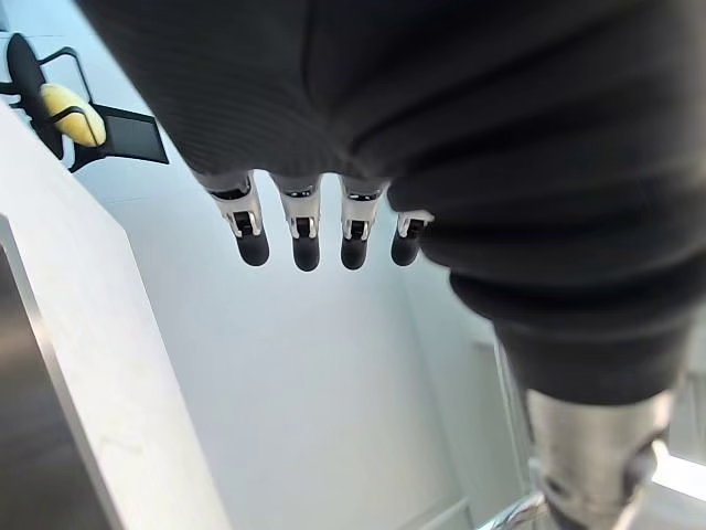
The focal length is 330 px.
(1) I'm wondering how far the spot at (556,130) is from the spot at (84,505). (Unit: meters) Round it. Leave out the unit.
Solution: 0.38
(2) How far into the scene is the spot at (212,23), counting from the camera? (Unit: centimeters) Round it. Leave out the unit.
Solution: 5
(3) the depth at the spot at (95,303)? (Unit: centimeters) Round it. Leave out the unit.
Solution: 51
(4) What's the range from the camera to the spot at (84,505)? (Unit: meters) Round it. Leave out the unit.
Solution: 0.26
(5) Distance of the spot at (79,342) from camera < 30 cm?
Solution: no
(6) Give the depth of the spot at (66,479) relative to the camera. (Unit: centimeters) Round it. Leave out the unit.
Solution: 25
